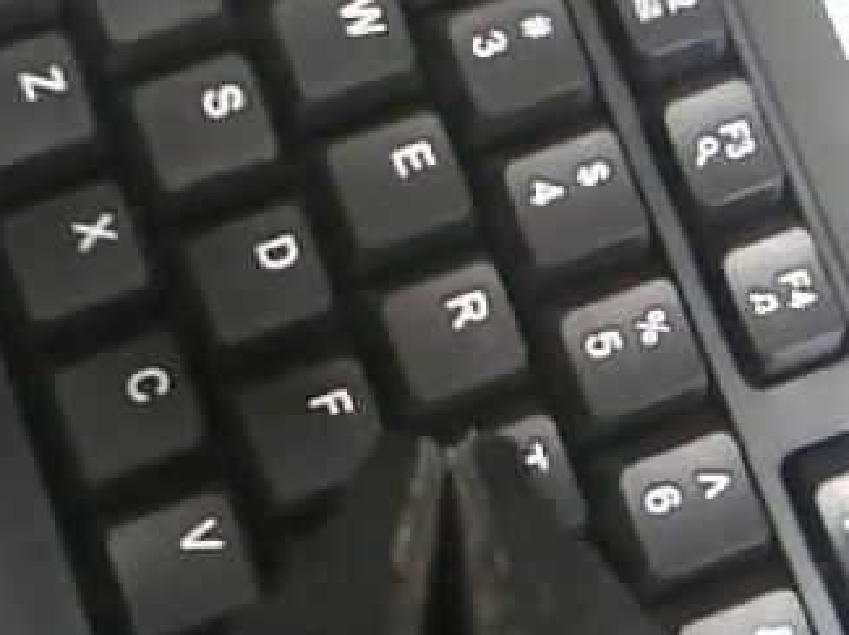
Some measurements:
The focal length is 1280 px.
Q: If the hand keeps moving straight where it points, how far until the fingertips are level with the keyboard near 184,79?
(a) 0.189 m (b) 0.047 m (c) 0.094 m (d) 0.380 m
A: b
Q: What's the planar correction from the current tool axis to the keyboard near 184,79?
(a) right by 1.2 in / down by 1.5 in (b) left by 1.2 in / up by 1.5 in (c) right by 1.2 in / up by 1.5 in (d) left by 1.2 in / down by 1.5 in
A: b
